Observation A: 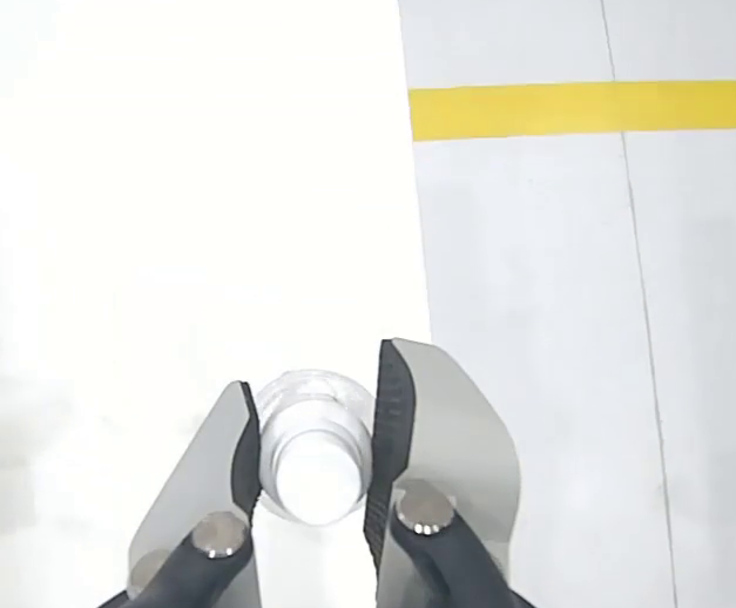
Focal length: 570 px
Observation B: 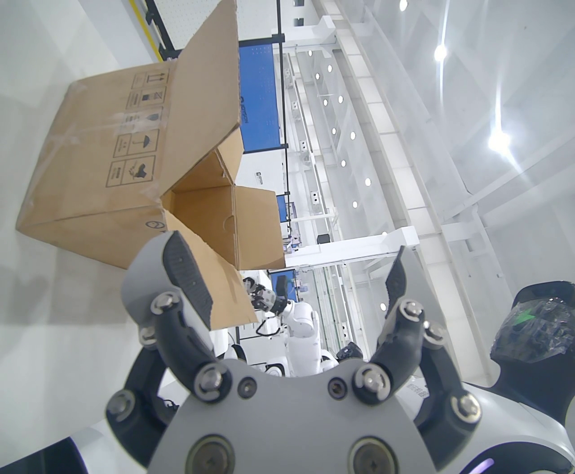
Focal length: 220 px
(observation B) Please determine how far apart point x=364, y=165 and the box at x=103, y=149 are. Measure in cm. approximately 641 centimetres
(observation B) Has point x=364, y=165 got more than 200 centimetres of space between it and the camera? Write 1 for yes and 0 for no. 1
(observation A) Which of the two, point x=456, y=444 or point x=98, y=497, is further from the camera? point x=98, y=497
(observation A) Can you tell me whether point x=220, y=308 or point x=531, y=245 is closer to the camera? point x=220, y=308
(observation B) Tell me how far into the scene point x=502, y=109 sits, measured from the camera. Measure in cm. approximately 320 centimetres
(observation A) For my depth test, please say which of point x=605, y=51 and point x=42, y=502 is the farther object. point x=605, y=51
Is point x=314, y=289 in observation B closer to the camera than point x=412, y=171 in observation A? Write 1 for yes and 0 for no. 0
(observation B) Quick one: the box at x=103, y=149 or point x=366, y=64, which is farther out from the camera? point x=366, y=64
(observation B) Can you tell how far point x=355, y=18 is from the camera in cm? approximately 556 centimetres
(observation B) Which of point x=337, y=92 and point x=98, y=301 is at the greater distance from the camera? point x=337, y=92
